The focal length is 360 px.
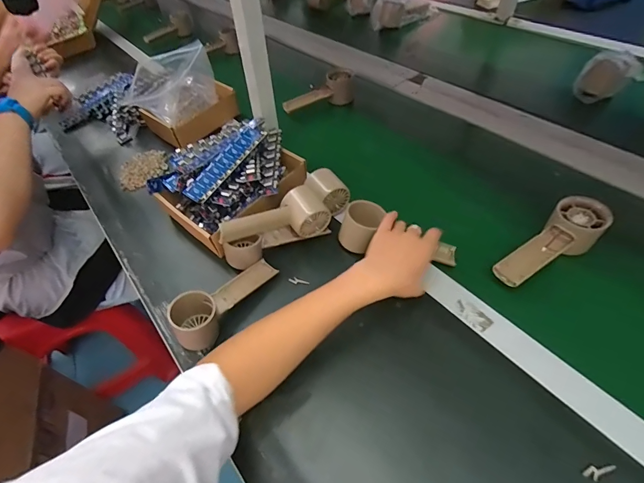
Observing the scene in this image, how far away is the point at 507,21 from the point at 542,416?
950 millimetres

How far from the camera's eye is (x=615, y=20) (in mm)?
1038

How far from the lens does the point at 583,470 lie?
1.192ft

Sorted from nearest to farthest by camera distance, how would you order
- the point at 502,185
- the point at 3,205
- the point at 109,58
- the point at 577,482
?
the point at 577,482
the point at 3,205
the point at 502,185
the point at 109,58

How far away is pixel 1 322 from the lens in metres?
0.77

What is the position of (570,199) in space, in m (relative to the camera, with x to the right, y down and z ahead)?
(0.314, -0.054, 0.505)

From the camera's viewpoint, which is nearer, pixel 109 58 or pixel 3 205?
pixel 3 205

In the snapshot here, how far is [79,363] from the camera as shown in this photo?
125.7 cm

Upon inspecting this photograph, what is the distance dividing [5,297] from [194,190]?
22.44 inches

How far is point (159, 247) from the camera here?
660 mm

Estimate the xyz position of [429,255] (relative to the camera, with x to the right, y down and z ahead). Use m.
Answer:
(0.130, 0.018, 0.465)

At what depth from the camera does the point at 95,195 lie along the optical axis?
0.66 metres

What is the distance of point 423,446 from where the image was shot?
39.1cm

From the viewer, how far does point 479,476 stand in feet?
1.22

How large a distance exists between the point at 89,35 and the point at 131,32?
24.4cm

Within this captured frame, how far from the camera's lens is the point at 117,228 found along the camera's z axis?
0.60 metres

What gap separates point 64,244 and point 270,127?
1.739 feet

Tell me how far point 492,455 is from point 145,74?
99.6 cm

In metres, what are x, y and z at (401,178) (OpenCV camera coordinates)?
(0.157, -0.129, 0.763)

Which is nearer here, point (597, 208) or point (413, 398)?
point (413, 398)

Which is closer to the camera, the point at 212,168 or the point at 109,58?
the point at 212,168

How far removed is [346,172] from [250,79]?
0.28 m

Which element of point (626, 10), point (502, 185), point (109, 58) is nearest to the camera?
point (502, 185)
